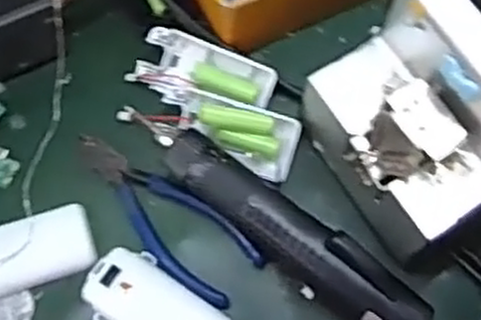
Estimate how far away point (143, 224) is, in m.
0.50
